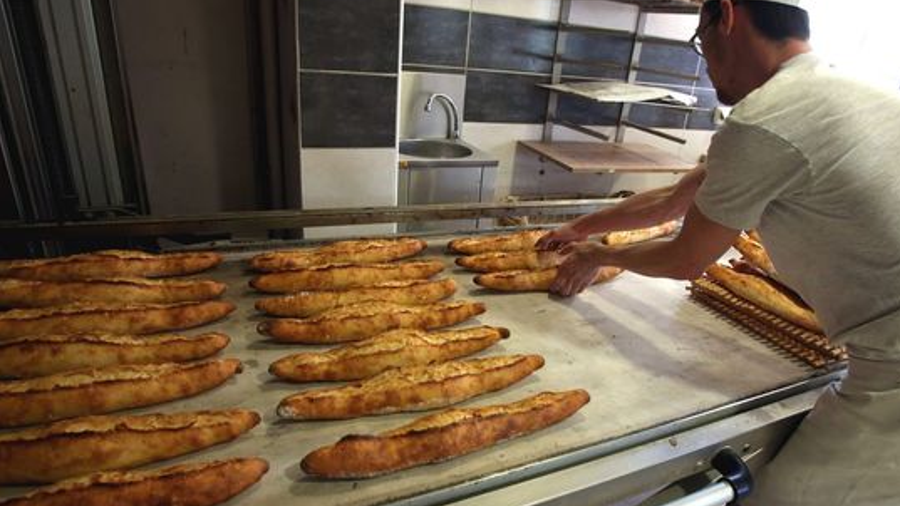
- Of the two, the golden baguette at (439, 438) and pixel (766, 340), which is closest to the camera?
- The golden baguette at (439, 438).
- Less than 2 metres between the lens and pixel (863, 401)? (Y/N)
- Y.
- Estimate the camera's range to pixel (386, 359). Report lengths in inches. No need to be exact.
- 48 inches.
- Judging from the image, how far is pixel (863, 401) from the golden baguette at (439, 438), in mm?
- 922 millimetres.
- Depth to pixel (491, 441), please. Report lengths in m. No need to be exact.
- 1.08 metres.
